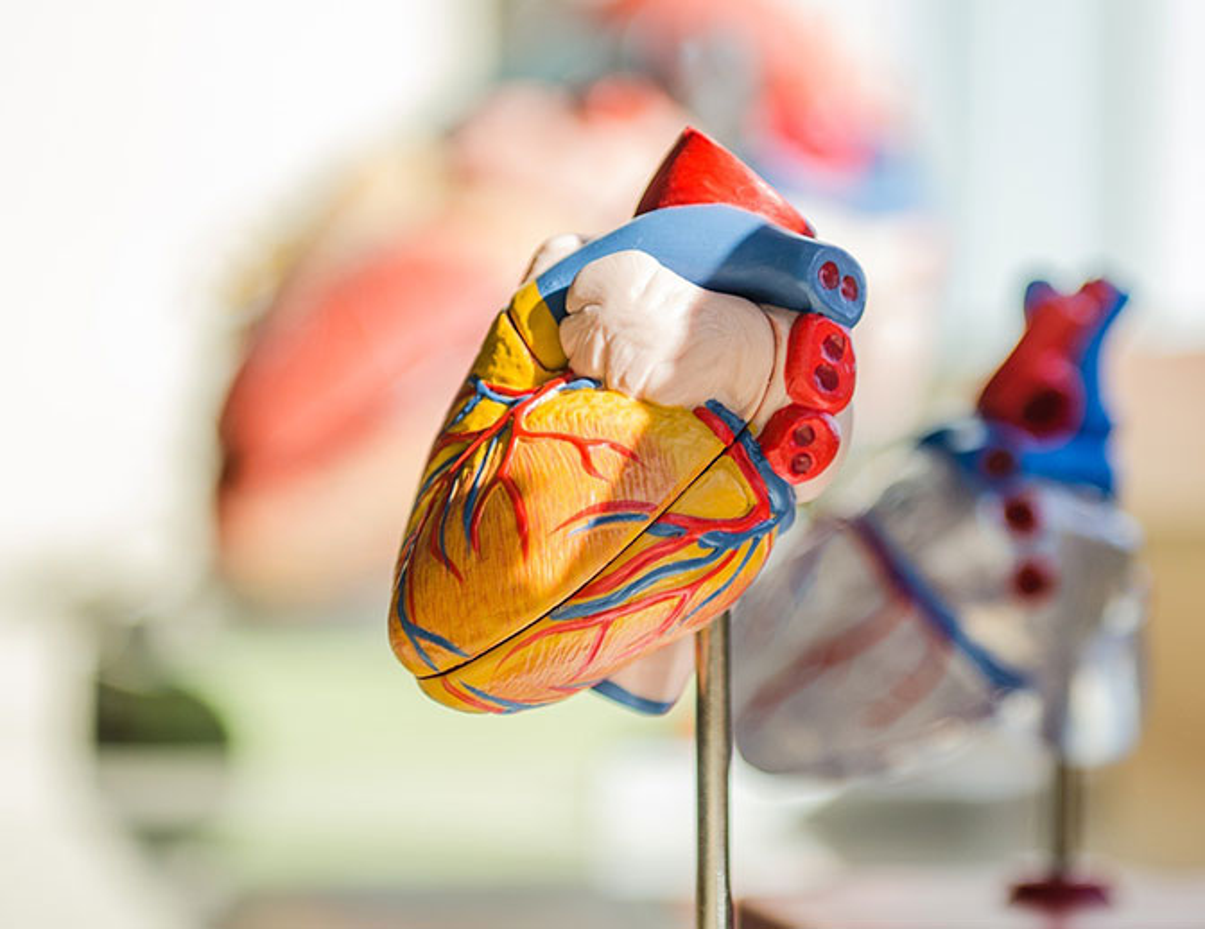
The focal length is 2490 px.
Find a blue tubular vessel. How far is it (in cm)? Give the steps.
Position in the image: (727, 260)
Edges: (540, 275), (863, 275)
Apparent size = 863 - 540 = 323 px
Physical size ~ 6.6 cm
Depth = focal length * physical size / apparent size = 2490 * 6.6 / 323 = 50.9 cm
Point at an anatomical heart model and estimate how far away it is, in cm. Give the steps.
Position in the image: (626, 442)
Edges: (449, 705), (788, 205)
Apparent size = sqrt((788 - 449)**2 + (705 - 205)**2) = 604 px
Physical size ~ 12.1 cm
Depth = focal length * physical size / apparent size = 2490 * 12.1 / 604 = 49.9 cm
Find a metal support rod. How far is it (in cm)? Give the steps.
Position in the image: (1066, 816)
Edges: (1062, 876), (1066, 759)
Apparent size = sqrt((1066 - 1062)**2 + (876 - 759)**2) = 117 px
Physical size ~ 3.1 cm
Depth = focal length * physical size / apparent size = 2490 * 3.1 / 117 = 66.0 cm
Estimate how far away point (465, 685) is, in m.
0.496
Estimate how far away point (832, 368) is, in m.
0.503
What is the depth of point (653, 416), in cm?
49.7
